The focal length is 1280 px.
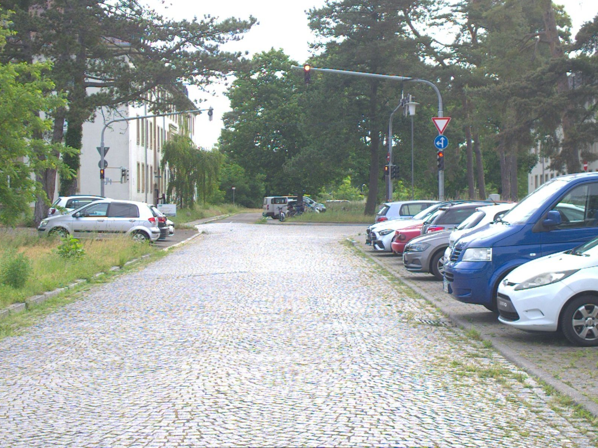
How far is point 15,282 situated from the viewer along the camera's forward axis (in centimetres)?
1991

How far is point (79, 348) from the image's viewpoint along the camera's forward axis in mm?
13557

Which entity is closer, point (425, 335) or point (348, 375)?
point (348, 375)

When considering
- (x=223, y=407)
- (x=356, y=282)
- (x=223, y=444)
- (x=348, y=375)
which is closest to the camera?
(x=223, y=444)

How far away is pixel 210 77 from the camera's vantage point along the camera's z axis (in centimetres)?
6066

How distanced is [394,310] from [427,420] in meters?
9.25

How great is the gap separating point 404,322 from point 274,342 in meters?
3.53

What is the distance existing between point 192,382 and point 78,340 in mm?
3887

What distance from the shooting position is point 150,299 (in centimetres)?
1993

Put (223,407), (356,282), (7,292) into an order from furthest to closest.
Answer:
1. (356,282)
2. (7,292)
3. (223,407)

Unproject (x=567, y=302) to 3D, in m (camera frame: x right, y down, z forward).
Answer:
(2.90, 0.84, 13.87)

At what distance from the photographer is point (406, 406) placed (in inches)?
384

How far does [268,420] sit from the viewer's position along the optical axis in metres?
8.91

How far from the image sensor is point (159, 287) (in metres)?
22.6

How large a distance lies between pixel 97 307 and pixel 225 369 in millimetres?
7307

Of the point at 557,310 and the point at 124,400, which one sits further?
the point at 557,310

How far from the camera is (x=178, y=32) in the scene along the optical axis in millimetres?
60939

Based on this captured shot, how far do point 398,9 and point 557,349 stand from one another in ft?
216

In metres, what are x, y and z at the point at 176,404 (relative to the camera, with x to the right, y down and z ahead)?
(-0.91, 1.33, 9.50)

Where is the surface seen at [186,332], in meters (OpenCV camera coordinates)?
(-1.30, 1.25, 14.85)

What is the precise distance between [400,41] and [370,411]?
6958 cm

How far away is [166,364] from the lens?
1197 centimetres

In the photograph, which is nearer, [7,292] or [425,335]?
[425,335]
